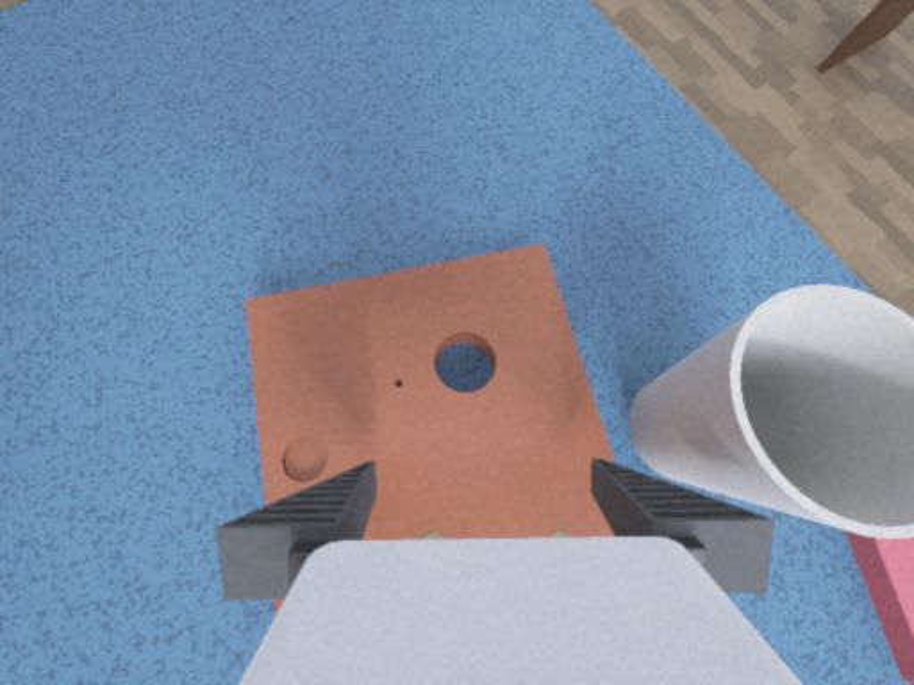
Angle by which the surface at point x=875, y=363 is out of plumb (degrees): 7 degrees
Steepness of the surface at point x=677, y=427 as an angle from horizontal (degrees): 83 degrees
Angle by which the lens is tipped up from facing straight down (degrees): 17 degrees
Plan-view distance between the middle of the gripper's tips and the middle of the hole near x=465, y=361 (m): 0.054 m
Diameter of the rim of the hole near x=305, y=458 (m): 0.020 m
